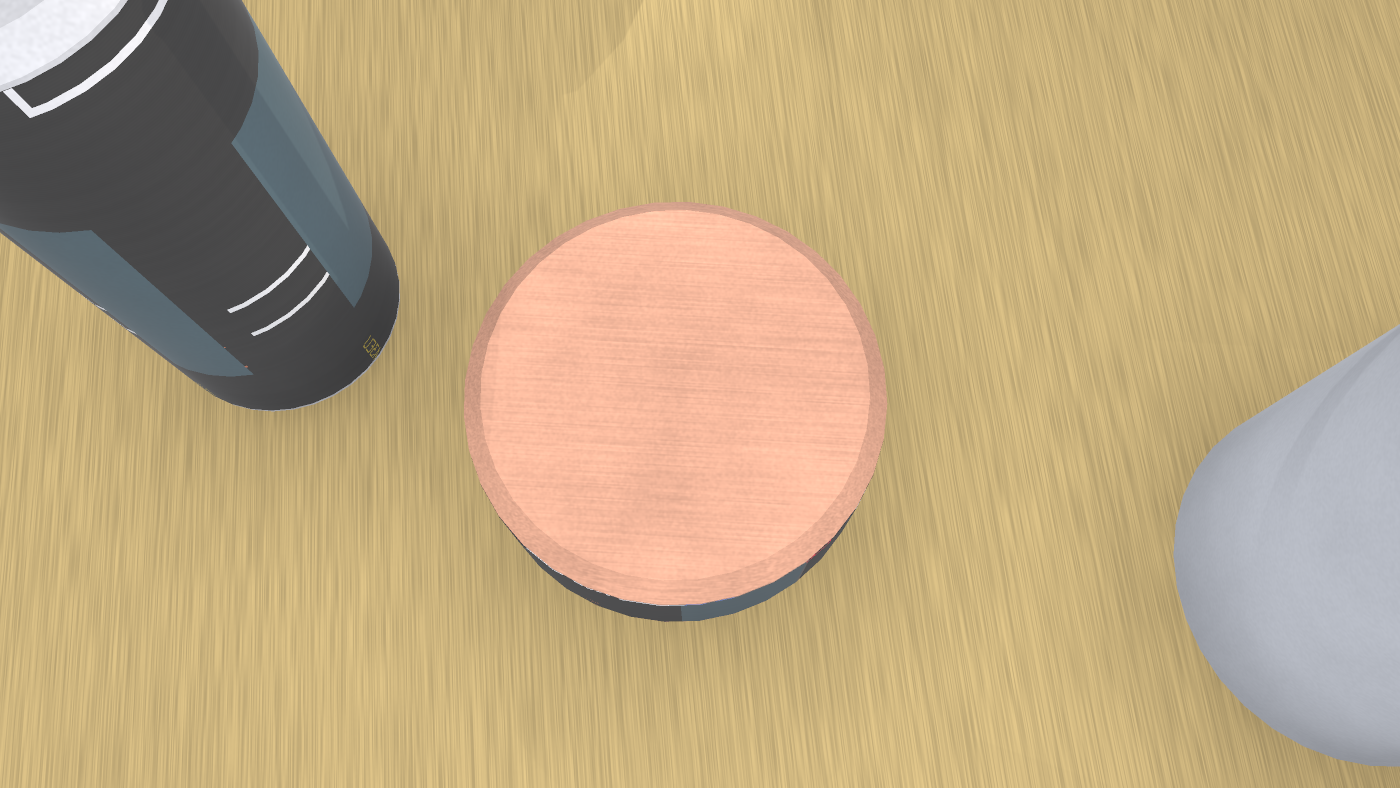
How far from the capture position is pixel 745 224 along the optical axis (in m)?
0.239

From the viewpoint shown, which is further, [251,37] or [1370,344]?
[1370,344]

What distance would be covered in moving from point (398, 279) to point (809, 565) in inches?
4.54

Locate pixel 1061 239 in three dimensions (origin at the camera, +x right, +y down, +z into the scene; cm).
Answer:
(8.7, -3.7, 27.6)

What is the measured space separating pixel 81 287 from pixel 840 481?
0.139m

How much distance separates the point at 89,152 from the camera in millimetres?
156

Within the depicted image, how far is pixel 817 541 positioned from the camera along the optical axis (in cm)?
22.1

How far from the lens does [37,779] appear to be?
0.238 metres

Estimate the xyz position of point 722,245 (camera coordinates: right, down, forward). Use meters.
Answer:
(0.005, -0.031, 0.237)

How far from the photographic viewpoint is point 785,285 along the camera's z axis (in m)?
0.235

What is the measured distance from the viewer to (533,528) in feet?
0.721

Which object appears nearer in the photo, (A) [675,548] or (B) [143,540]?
(A) [675,548]

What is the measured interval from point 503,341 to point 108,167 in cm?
8.5

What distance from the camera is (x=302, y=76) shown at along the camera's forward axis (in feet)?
0.951

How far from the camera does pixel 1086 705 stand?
24.3 centimetres

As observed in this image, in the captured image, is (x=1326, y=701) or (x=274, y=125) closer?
(x=274, y=125)

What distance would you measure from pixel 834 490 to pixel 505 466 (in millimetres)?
64

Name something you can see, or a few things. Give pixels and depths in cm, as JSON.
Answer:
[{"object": "can", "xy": [675, 409], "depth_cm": 22.6}]
